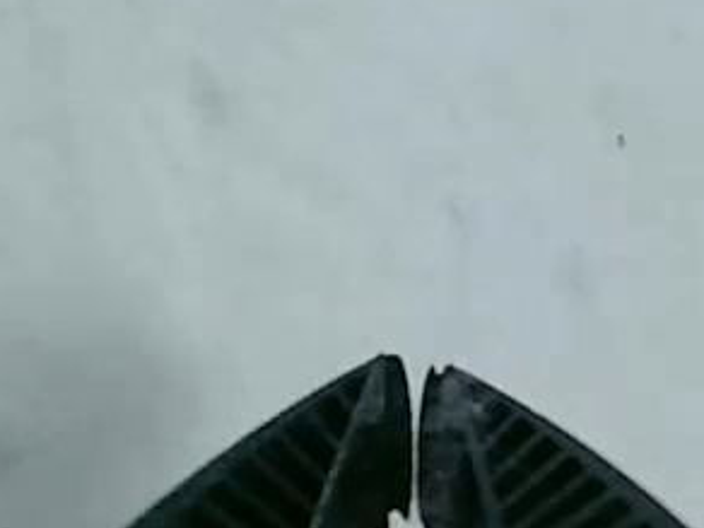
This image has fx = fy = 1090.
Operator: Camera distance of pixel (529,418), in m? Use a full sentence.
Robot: Relative to the camera, pixel (529,418) sits at a depth of 0.118 meters.
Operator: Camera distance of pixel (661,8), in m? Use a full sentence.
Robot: Relative to the camera, pixel (661,8) sits at a depth of 0.204 meters.
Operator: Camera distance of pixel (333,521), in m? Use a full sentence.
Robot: Relative to the camera, pixel (333,521) sits at a depth of 0.110 meters.
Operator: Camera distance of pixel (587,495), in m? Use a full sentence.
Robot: Relative to the camera, pixel (587,495) sits at a depth of 0.105 meters.
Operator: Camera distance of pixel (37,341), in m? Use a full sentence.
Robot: Relative to the camera, pixel (37,341) sits at a depth of 0.157 meters.
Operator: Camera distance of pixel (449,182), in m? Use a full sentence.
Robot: Relative to the camera, pixel (449,182) sits at a depth of 0.183 meters.
